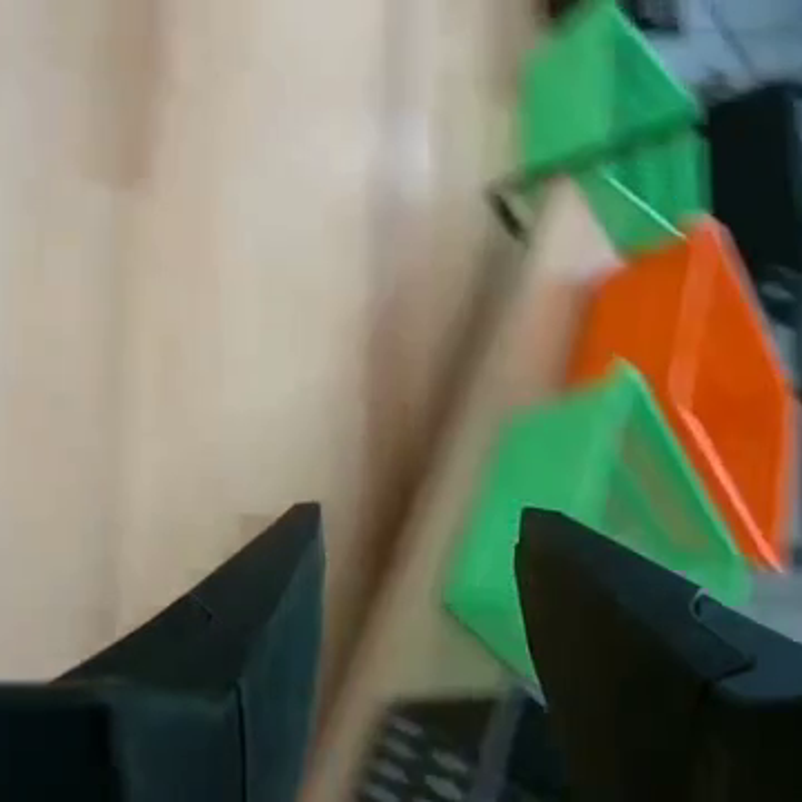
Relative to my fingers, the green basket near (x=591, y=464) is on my right.
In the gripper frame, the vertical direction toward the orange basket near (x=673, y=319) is down.
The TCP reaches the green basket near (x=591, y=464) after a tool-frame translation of 2.7 inches right, 2.1 inches down and 5.2 inches forward.
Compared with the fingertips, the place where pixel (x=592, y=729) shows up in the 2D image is lower.
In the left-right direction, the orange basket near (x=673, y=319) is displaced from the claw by 4.9 inches right.
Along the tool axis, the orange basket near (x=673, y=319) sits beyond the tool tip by 8.4 inches.
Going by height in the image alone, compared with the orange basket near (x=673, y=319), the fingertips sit lower.
